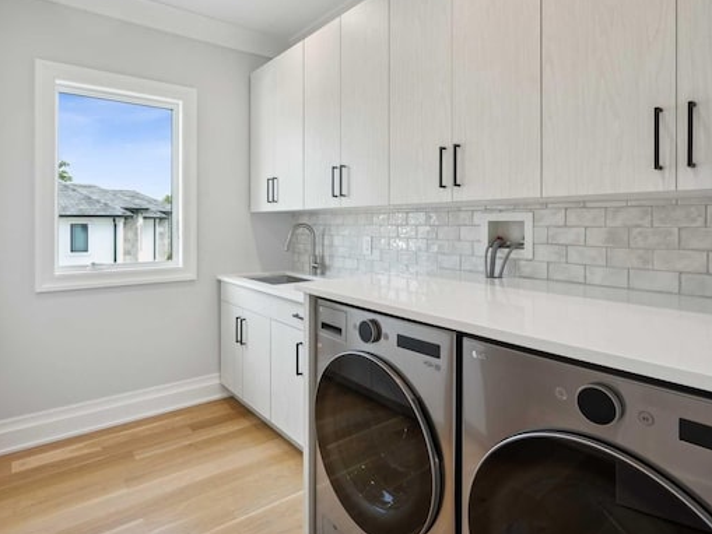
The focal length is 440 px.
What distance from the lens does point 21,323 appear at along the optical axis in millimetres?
2417

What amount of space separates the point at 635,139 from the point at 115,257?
9.34 ft

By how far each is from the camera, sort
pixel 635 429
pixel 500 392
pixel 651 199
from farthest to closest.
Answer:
pixel 651 199
pixel 500 392
pixel 635 429

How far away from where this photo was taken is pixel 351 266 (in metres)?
2.86

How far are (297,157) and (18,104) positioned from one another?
5.06 feet

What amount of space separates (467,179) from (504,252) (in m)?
0.46

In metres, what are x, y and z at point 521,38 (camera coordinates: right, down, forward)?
(0.56, -0.77, 1.47)

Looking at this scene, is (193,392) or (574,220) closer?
(574,220)

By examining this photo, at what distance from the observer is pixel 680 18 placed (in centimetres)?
113

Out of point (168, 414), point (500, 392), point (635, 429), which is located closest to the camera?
point (635, 429)

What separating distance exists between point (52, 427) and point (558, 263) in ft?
9.31

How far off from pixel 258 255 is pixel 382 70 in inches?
69.3

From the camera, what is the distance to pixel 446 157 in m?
1.75

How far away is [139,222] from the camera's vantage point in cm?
290

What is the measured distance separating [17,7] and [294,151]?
1.66 meters

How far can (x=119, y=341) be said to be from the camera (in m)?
2.75

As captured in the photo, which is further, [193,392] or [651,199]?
[193,392]

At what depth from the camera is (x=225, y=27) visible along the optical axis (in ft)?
9.73

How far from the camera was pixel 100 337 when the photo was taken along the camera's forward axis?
2.69 m

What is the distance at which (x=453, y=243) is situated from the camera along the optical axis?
2.19m

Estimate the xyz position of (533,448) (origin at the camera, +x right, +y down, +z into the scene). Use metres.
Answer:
(0.38, 0.39, 0.96)

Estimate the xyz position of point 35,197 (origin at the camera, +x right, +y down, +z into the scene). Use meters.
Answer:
(-1.81, -0.39, 2.41)

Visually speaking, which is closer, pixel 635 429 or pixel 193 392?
pixel 635 429
